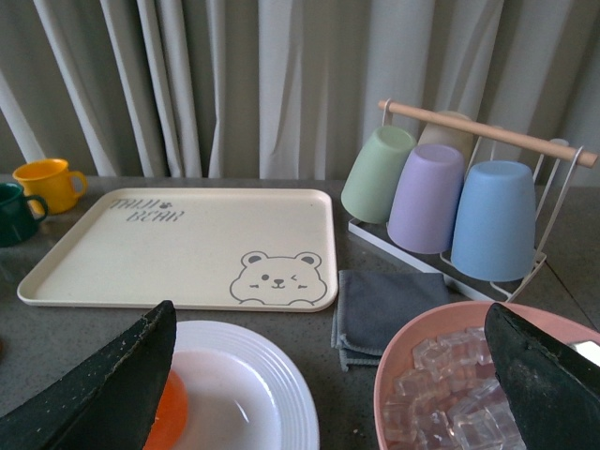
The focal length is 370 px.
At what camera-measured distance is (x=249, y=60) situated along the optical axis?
23.02 inches

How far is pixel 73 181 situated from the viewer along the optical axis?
0.614m

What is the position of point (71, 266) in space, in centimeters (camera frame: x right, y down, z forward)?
(-29.8, 4.9, 48.3)

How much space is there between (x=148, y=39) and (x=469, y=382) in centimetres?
59.8

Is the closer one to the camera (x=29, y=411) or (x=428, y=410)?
(x=29, y=411)

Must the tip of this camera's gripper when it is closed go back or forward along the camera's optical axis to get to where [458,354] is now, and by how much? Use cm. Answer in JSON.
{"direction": "forward", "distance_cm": 18.2}

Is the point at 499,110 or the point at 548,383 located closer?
the point at 548,383

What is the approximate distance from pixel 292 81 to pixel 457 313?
42.4 cm

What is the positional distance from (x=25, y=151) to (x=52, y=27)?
0.245 meters

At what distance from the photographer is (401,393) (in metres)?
0.257

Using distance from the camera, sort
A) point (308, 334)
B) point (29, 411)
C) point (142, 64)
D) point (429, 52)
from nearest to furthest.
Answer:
point (29, 411) < point (308, 334) < point (429, 52) < point (142, 64)

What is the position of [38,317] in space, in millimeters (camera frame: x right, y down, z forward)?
(-290, 98, 411)

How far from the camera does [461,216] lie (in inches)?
14.75

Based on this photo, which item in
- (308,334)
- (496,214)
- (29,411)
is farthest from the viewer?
(308,334)

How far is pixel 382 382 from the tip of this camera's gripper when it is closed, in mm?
175

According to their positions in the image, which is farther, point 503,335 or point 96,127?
point 96,127

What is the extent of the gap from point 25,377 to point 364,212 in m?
0.392

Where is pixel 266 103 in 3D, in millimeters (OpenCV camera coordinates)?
(-53, -200, 592)

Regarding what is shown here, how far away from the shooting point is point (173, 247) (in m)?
0.514

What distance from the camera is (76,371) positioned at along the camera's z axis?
7.2 centimetres

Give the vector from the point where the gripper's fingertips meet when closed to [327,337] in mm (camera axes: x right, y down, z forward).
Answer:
(20, 88, 284)

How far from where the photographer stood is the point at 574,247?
1.685 ft

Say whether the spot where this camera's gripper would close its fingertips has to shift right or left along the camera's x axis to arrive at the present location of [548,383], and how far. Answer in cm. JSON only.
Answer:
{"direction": "right", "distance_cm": 4.4}

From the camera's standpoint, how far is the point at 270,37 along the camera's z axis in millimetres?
528

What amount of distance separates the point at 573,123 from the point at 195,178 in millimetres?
669

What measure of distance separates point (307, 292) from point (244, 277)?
83mm

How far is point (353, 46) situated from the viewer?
0.573m
